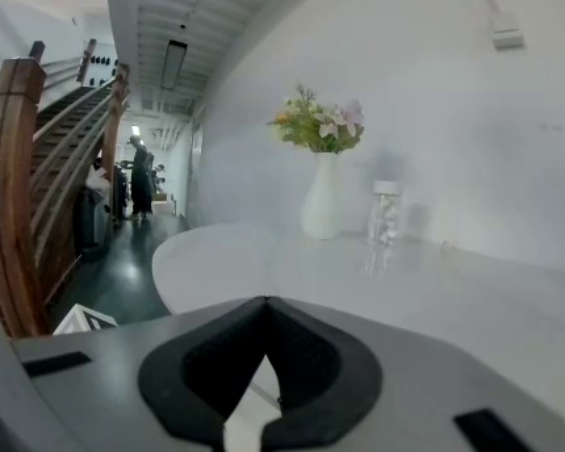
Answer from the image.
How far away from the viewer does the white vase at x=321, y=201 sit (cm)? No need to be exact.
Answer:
45cm
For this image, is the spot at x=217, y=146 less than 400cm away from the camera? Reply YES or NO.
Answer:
YES
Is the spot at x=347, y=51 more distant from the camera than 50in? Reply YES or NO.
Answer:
NO
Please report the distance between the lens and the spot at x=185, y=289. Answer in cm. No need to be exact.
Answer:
21cm
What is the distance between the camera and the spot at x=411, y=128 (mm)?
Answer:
508mm
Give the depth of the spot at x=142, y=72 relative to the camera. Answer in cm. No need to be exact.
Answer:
219cm
